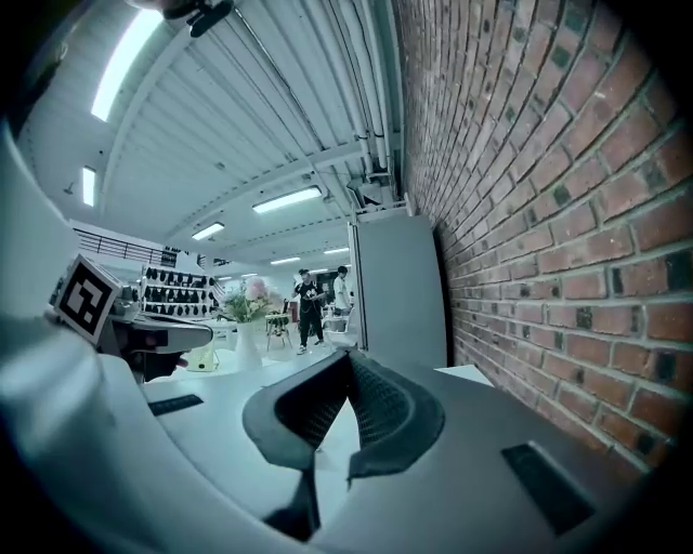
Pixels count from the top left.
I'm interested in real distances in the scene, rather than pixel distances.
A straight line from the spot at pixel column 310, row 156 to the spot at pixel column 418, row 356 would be 2.48 meters long.
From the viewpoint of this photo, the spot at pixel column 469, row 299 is 0.67 meters away.
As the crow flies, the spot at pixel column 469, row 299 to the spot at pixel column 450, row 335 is 0.42 meters.
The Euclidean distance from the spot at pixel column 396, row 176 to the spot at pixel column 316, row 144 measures 1.22 meters.
